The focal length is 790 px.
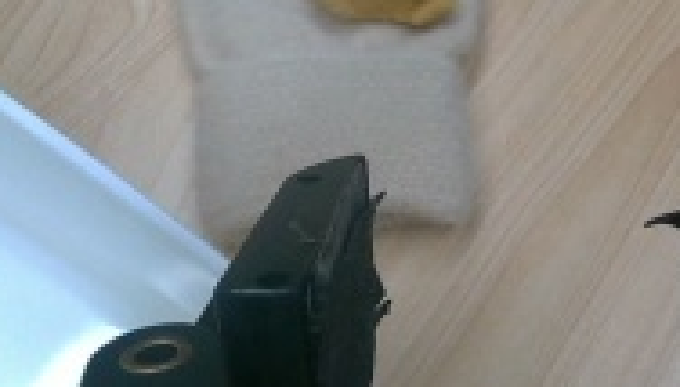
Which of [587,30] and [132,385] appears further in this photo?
[587,30]

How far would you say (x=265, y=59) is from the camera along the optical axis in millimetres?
235

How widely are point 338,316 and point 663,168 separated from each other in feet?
0.564

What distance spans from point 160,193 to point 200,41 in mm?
48

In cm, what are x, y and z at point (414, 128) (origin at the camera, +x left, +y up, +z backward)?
(-2.1, 1.8, -22.0)

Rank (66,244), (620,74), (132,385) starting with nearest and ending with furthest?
(132,385) → (66,244) → (620,74)

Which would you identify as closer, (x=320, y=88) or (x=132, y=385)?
(x=132, y=385)

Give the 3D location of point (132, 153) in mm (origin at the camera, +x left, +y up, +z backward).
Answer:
(58, 11, -241)

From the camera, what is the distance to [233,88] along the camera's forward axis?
0.234m

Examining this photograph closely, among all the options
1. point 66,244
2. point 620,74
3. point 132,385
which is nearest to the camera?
point 132,385

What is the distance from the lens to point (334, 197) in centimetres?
10.0

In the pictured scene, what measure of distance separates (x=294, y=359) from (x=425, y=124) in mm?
148

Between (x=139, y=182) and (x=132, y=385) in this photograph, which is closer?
(x=132, y=385)

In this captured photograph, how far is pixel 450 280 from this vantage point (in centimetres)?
21.6

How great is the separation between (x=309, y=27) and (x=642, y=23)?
10.7 cm

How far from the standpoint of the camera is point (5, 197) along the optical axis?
8.69 inches

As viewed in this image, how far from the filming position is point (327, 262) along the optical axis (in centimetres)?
8.6

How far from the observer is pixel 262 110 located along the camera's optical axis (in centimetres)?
22.8

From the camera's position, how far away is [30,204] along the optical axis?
21.4cm

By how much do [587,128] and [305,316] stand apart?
175 mm

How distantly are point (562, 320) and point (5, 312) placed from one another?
14.6 centimetres

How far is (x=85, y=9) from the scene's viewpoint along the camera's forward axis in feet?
0.865

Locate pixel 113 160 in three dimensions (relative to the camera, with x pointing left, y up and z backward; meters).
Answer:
(0.063, 0.009, -0.241)
